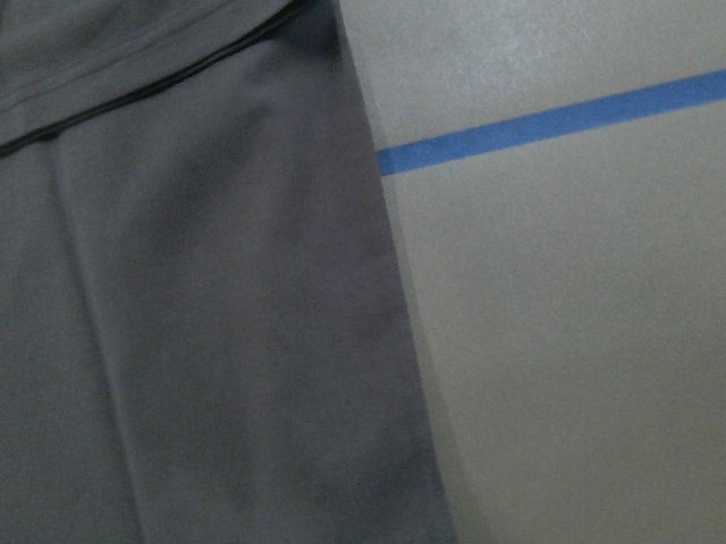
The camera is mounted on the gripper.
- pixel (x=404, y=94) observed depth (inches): 8
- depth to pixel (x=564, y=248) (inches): 7
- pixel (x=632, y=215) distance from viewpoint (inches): 7
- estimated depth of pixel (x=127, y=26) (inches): 8
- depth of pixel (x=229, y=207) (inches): 8
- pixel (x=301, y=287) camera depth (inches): 8
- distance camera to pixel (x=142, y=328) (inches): 8
